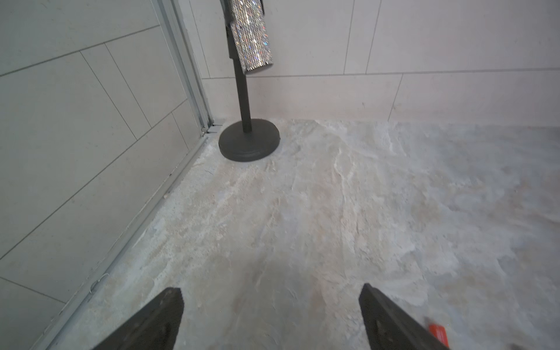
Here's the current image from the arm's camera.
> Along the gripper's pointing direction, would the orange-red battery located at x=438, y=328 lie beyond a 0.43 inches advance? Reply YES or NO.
YES
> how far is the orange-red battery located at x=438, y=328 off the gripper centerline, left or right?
Right: 0.126 metres
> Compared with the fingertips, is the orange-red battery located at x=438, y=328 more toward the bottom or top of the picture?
Bottom
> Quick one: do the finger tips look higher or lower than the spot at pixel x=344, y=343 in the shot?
Higher
